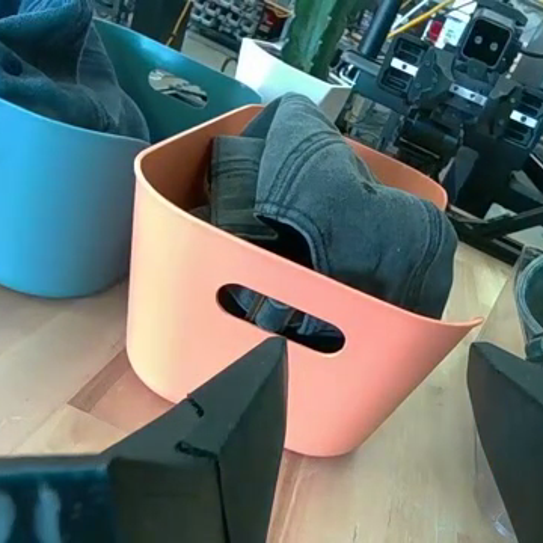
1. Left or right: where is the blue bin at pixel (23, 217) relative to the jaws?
left
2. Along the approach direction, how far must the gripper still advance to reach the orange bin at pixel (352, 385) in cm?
11.0 centimetres
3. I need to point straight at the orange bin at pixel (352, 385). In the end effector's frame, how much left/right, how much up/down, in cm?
left: 0.5 centimetres, then down: 7.6 centimetres
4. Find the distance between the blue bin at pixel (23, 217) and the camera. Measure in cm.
26.5 centimetres
